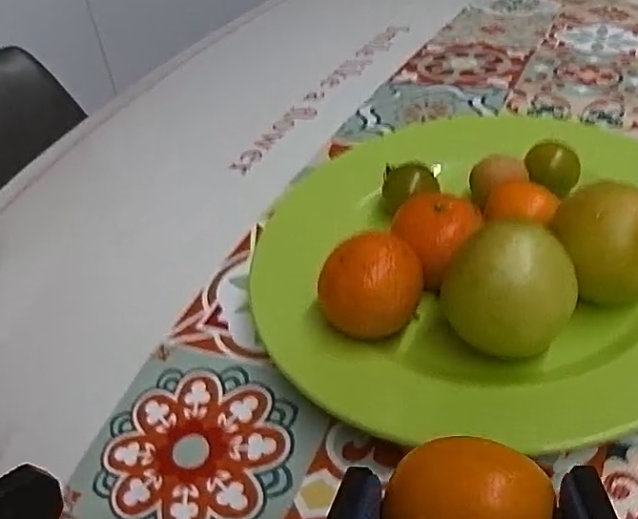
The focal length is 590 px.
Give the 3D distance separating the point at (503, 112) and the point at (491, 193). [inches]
The estimated distance from the point at (491, 193) to the point at (503, 112) is 5.9 in.
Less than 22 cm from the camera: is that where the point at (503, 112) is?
no
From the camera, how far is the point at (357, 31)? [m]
Looking through the camera, the point at (357, 31) is about 0.562 m away.
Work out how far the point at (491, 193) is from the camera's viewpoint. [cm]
The point at (491, 193) has a depth from the camera of 24.8 cm.
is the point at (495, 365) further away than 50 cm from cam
no
